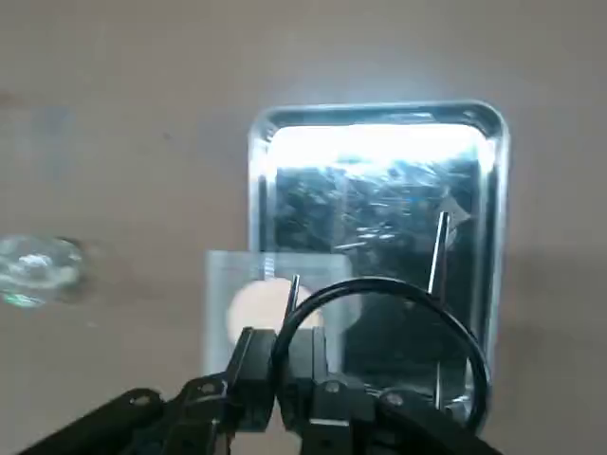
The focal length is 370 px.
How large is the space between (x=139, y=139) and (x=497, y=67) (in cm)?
33.7

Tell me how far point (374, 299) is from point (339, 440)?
0.251 metres

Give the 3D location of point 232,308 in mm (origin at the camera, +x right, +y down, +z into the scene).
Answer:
(-66, 70, 331)

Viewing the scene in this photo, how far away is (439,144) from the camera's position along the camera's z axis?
29.6cm

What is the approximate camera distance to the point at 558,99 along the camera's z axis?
271mm

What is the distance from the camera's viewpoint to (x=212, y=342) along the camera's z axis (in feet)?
1.096

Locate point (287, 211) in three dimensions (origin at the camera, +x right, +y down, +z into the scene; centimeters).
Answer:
(-1.7, -1.8, 33.9)

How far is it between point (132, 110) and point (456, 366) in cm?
39.7

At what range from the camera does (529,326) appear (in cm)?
29.1

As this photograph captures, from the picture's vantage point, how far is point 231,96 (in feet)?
1.132

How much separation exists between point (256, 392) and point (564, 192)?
0.280m

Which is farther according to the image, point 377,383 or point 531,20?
point 377,383

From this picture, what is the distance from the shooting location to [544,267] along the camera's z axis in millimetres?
284

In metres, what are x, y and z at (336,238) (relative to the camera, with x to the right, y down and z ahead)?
(0.027, 0.006, 0.329)

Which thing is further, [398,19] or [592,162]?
[398,19]

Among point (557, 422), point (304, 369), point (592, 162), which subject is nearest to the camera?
point (304, 369)

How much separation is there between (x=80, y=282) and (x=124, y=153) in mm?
162

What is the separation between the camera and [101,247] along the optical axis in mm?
408

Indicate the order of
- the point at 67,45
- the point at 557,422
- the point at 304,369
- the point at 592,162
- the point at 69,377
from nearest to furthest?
the point at 304,369 → the point at 592,162 → the point at 557,422 → the point at 67,45 → the point at 69,377

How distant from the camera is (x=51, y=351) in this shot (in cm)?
44.6

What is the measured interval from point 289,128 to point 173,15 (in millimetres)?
167

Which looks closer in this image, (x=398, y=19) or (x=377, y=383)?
(x=398, y=19)

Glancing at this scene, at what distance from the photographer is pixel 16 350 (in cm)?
46.3
